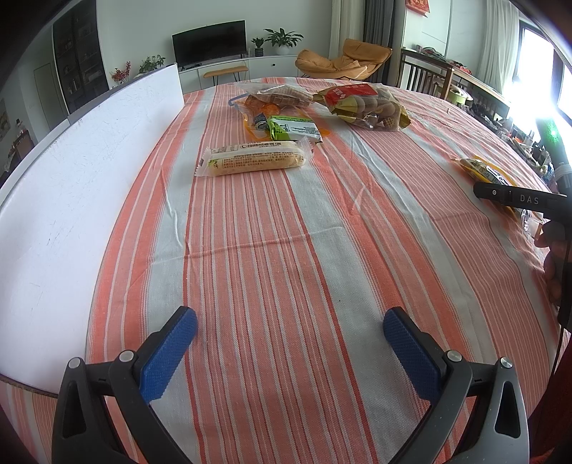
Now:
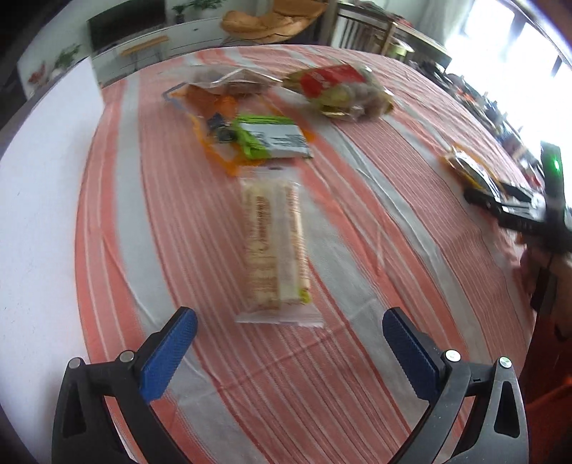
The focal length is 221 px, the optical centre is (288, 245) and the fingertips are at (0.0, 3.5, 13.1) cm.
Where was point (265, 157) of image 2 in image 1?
[283, 136]
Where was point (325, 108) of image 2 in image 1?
[337, 111]
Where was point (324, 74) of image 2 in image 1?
[343, 90]
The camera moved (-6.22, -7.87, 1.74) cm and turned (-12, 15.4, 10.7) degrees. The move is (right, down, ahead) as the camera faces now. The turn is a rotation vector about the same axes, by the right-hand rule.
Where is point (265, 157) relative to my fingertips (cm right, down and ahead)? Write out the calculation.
Match in image 1: (283, 136)
Lens distortion: too large to triangulate
Estimated depth ≈ 14.7 cm
Right of the camera ≈ -1.7 cm
Down from the camera ≈ -6.2 cm
From the fingertips = (right, down, depth) - fingertips = (-1.7, -6.2, 14.7) - (0.0, 3.5, 13.1) = (-1.7, -9.7, 1.6) cm
Between the fingers? no
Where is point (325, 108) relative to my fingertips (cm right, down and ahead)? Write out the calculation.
Match in image 1: (337, 111)
Lens distortion: noticeable, but triangulation still works here
With the camera's turn undone = (337, 111) rotated by (12, -15.4, -10.7) degrees = (245, 37)
Shift in x = 245 - 325 = -80 px
Pixels from centre = 245 - 288 = -43 px
Depth = (focal length × move right - pixels from centre × move ahead) / shift = (221 × (-6.22) - (-43) × 1.74) / (-80) = (-1374.62 - (-74.82)) / (-80) = -1299.8 / (-80) = 16.2 cm
Right of the camera ≈ 3.1 cm
Down from the camera ≈ -11.8 cm
From the fingertips = (right, down, depth) - fingertips = (3.1, -11.8, 16.2) - (0.0, 3.5, 13.1) = (3.1, -15.3, 3.1) cm
Between the fingers? no
